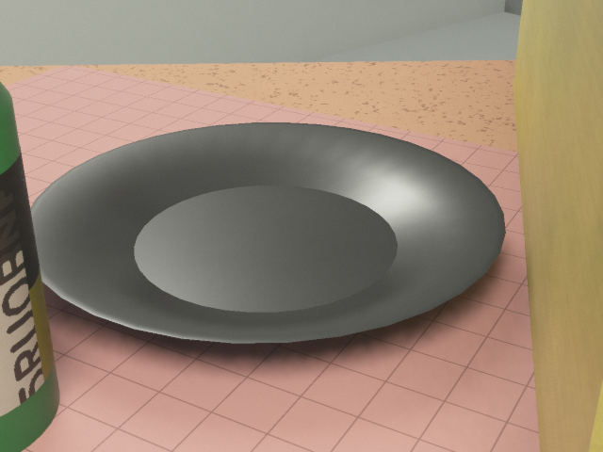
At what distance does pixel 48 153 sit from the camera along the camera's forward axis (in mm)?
433

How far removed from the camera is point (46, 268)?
297 mm

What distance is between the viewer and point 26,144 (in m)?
0.443

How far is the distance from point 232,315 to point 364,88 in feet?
0.862

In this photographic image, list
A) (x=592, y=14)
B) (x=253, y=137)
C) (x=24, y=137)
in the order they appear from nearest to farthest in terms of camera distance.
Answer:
1. (x=592, y=14)
2. (x=253, y=137)
3. (x=24, y=137)

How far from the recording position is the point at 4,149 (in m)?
0.215

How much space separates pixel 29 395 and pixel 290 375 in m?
0.079

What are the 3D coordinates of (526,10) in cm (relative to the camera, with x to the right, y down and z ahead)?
(11.9, -11.4, 46.3)

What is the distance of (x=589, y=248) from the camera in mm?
189

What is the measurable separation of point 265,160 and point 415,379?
158 mm

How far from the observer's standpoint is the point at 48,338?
25.1 cm

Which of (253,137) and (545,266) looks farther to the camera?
(253,137)

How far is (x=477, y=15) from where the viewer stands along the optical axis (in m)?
4.269

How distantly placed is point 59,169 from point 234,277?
139mm

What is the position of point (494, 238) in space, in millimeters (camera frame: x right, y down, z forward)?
(69, 5, 315)

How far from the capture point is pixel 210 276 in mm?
320

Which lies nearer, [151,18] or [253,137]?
[253,137]
